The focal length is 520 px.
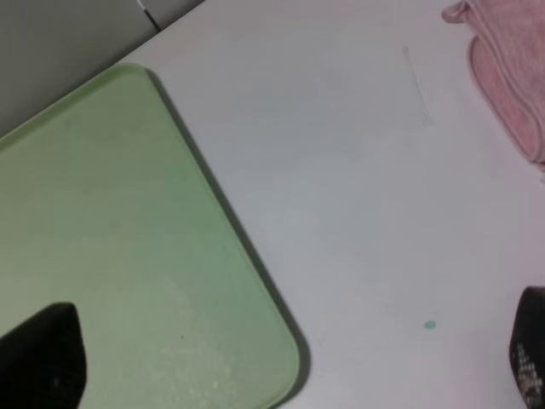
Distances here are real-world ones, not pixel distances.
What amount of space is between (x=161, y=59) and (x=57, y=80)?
126mm

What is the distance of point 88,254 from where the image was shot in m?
0.54

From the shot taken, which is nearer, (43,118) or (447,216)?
(447,216)

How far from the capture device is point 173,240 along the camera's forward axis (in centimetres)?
51.4

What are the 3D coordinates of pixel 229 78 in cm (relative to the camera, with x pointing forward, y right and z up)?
(58.6, -4.8, 13.7)

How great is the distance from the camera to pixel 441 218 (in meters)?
0.44

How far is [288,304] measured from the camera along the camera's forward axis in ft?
1.47

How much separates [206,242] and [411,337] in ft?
0.68

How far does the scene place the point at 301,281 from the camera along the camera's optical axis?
0.46m

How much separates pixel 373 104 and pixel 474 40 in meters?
0.10

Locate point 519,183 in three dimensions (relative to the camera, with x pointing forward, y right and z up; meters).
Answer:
(0.428, 0.202, 0.013)

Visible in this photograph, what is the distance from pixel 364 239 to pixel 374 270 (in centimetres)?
2.9

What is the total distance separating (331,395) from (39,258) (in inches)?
13.47

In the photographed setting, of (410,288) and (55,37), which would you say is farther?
(55,37)

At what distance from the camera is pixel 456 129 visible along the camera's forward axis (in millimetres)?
465

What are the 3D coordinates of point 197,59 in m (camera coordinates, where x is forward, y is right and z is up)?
(0.614, -0.088, 0.166)

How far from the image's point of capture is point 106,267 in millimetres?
524

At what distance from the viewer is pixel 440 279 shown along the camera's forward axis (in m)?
0.42

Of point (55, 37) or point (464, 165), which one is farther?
point (55, 37)

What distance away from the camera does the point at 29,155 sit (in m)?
0.63

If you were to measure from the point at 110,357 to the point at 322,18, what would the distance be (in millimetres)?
410
